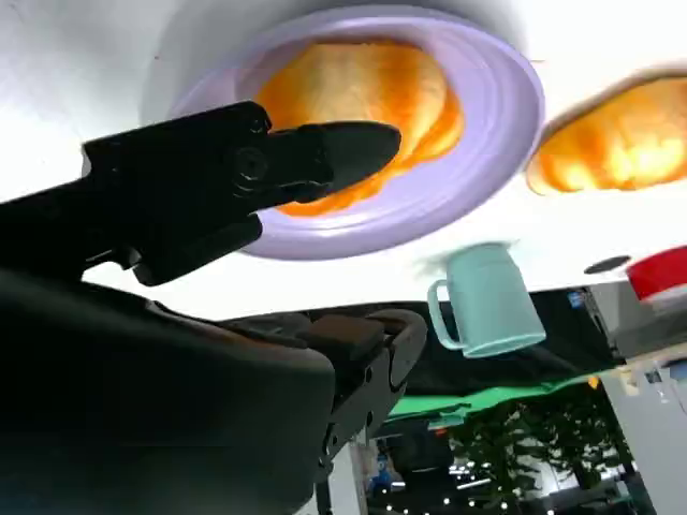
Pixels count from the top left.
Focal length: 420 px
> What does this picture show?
A black robotic gripper reaches over a purple plate holding a bread-like item, with another bread-like item and a light teal mug nearby.
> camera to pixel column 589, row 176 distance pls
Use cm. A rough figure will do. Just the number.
26
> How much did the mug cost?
The photo can't tell us what the mug cost.
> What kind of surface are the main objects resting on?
A white tabletop
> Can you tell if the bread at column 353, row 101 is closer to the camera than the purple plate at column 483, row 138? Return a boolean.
True
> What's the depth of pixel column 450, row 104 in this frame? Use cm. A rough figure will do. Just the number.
19
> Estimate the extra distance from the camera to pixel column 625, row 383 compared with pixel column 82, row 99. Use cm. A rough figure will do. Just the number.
206
